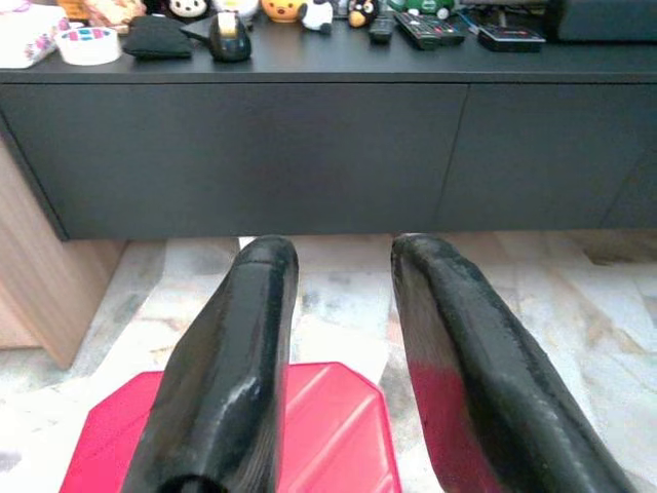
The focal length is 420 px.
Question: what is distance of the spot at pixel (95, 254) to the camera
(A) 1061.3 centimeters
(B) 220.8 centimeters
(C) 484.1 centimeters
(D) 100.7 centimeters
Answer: (D)

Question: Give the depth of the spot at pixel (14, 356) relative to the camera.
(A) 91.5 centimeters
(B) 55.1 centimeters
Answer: (A)

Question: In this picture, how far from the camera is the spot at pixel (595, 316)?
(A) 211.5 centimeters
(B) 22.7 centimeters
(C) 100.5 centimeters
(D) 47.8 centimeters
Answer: (C)

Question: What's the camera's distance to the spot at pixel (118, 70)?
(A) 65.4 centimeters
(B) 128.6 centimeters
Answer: (A)

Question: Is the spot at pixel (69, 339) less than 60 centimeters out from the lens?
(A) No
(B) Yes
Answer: (A)

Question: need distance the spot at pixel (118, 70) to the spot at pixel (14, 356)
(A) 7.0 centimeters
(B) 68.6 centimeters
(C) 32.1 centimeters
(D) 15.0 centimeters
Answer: (B)

